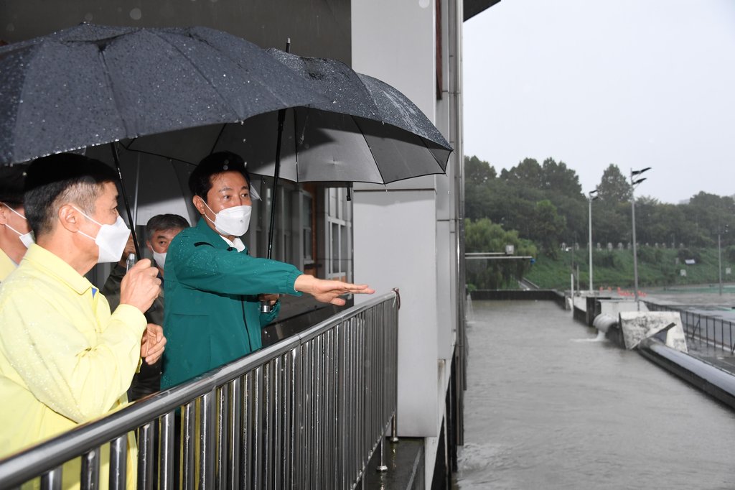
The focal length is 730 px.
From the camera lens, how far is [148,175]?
4.14 metres

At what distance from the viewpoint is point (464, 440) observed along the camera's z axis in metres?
12.8

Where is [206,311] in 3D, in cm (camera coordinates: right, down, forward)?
(-59, 24, 266)

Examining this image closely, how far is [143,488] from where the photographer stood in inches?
55.7

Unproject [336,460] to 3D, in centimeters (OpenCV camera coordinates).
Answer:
(-13, 91, 306)

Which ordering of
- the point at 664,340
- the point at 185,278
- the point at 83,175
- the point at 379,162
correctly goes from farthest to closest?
the point at 664,340 → the point at 379,162 → the point at 185,278 → the point at 83,175

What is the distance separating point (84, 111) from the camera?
1.68 meters

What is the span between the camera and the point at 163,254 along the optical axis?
434 centimetres

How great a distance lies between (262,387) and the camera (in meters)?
2.06

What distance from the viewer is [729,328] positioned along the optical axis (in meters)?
47.0

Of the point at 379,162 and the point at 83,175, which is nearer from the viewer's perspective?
the point at 83,175

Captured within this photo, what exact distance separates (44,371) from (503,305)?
63648 millimetres

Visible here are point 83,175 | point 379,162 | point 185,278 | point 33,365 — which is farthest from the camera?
point 379,162

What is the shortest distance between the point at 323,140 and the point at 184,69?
2.22m

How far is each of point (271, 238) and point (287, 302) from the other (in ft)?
36.7

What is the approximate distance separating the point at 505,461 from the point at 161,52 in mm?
10294

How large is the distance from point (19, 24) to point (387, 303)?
21.0 feet

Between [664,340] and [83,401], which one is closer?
[83,401]

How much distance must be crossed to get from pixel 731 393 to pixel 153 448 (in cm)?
1917

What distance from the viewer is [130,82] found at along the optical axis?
5.98 ft

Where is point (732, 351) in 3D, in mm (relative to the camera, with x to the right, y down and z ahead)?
(22239, 6495, 44281)

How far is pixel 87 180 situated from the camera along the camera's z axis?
1.80 meters

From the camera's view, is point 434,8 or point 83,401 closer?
point 83,401
